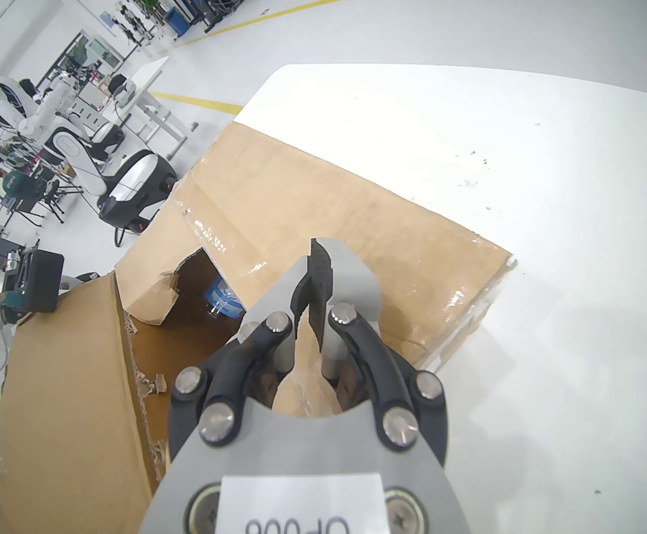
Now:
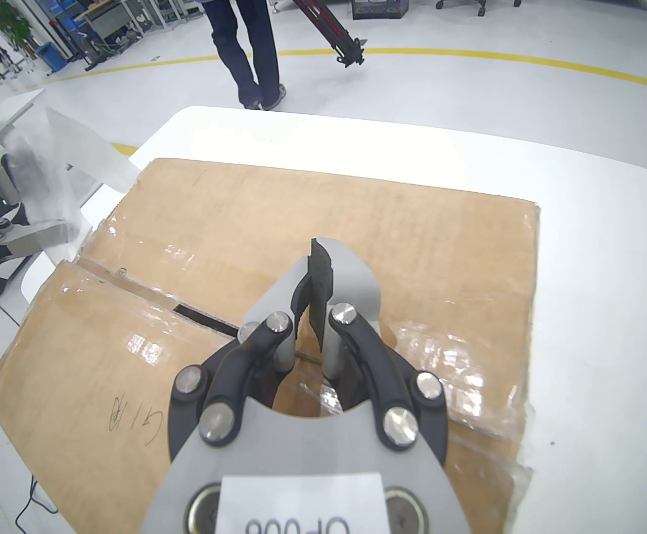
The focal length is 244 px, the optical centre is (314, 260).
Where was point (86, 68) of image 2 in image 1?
[205, 29]
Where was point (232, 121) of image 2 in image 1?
[316, 76]
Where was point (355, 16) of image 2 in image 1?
out of view
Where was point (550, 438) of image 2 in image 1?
[593, 484]
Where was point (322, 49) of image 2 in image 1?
out of view
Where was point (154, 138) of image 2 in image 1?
[249, 99]
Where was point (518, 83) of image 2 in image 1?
out of view
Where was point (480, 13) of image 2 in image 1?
out of view
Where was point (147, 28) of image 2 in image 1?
out of view
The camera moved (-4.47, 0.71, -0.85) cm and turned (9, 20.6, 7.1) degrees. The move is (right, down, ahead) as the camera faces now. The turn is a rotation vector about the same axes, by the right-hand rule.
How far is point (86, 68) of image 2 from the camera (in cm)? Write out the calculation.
In image 1: (205, 29)
Lens distortion: too large to triangulate
Estimated depth ≈ 337.7 cm
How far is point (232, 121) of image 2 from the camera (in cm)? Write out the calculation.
In image 1: (316, 76)
Lens distortion: too large to triangulate
Estimated depth ≈ 54.8 cm
